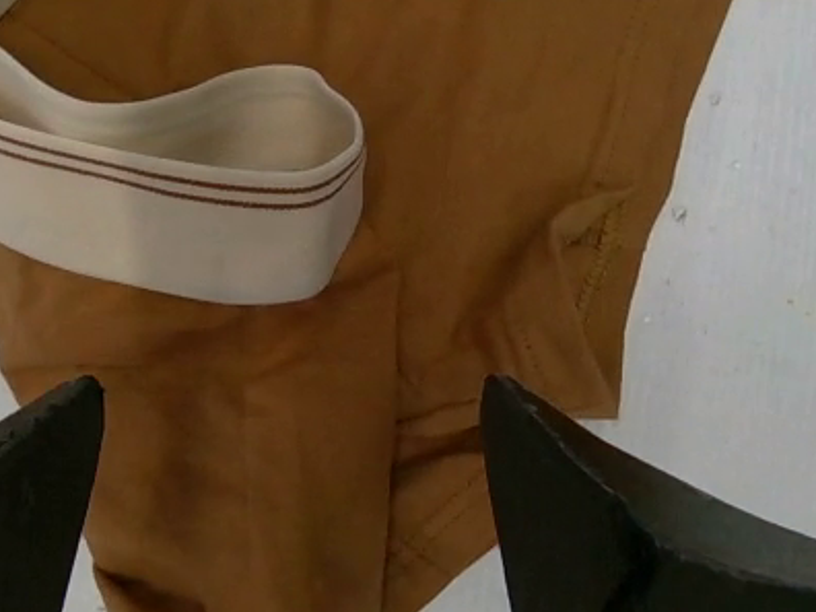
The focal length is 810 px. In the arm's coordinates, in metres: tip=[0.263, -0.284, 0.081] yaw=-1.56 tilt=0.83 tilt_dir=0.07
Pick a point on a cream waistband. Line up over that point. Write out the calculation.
Cream waistband: pixel (217, 188)
Where the gripper would land: (318, 347)
Gap right in the picture ≈ -0.018 m
Gap up in the picture ≈ 0.038 m
Picture right, in the arm's axes = (cos(yaw), sin(yaw)) = (cos(-1.56), sin(-1.56)) = (0.011, -1.000)
Picture up, in the arm's axes = (-sin(yaw), cos(yaw)) = (1.000, 0.011)
Move = gap right × picture right + gap up × picture up = -0.018 × (0.011, -1.000) + 0.038 × (1.000, 0.011) = (0.038, 0.018) m
Target = tip + move = (0.263, -0.284) + (0.038, 0.018) = (0.301, -0.266) m
Distance to move = √(0.038² + 0.018²) = 0.042 m
Lined up before the move (within 0.02 m)? 0.042 ≥ 0.02, so no
